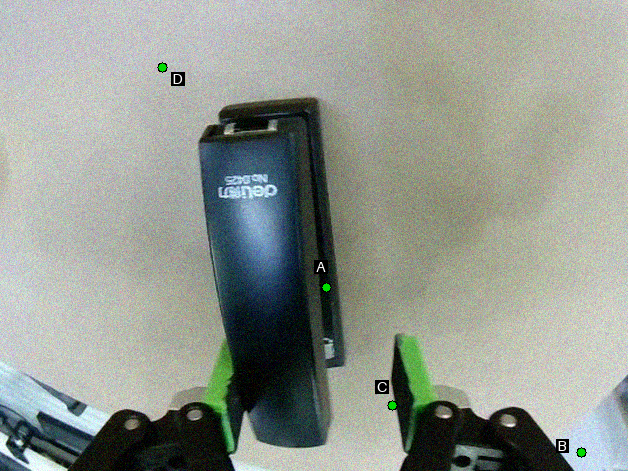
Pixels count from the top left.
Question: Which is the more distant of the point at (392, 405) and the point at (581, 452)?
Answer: the point at (581, 452)

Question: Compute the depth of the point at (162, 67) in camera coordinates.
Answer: approx. 0.132 meters

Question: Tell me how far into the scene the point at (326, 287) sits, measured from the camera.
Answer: approx. 0.154 meters

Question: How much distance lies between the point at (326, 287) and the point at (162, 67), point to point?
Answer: approx. 0.098 meters

